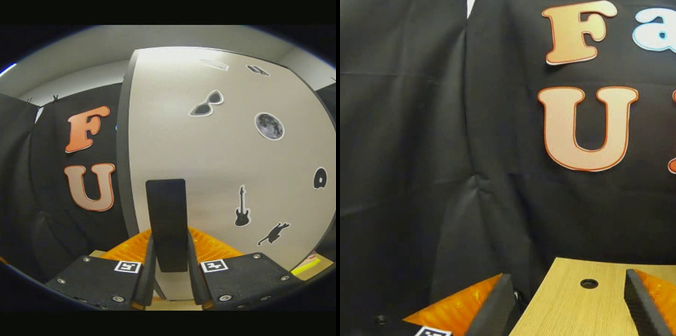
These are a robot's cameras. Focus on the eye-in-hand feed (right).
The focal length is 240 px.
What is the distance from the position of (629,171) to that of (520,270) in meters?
0.663

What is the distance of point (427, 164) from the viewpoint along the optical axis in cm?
71.4

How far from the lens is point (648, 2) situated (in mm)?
566

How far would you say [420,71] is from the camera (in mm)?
657

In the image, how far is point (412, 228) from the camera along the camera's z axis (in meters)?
0.672

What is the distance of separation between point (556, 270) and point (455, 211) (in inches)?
15.99

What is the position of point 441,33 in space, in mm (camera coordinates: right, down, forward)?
(-261, -509, 685)

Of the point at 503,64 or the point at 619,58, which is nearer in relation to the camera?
the point at 619,58

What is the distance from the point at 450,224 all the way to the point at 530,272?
0.469 meters

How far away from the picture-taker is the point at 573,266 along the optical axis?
753mm

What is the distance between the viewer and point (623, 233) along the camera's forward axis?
731mm

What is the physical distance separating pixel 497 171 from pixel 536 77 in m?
0.406

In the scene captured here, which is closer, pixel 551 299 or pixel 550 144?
pixel 551 299

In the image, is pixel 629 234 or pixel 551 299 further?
pixel 629 234

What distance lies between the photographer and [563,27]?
0.715 m

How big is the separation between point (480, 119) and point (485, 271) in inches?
25.00

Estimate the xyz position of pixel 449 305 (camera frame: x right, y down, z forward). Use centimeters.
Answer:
(-3.7, 8.2, 10.8)

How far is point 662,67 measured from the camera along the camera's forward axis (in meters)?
0.596

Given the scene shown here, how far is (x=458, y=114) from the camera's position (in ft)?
2.520

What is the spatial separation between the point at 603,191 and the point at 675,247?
36.3 centimetres

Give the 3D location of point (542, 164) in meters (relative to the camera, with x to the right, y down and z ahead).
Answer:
(0.122, -0.016, 0.849)
